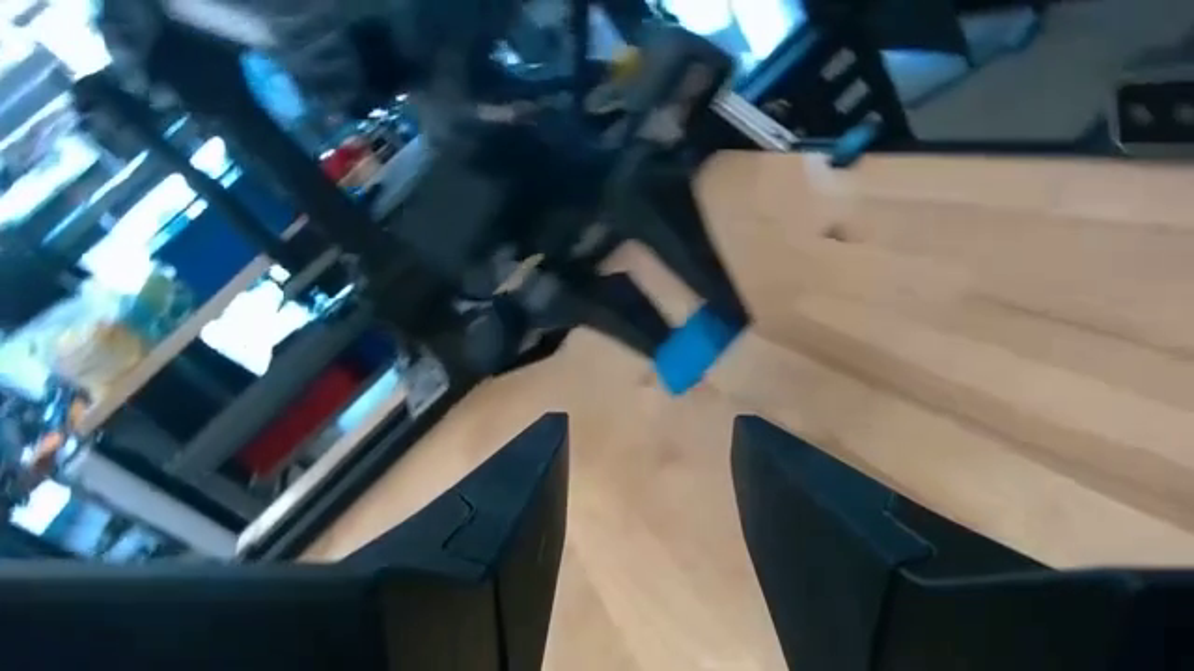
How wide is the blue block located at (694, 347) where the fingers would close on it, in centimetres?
2.2 centimetres
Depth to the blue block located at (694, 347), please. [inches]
9.9 inches
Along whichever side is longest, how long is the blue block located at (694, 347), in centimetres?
3.6 centimetres
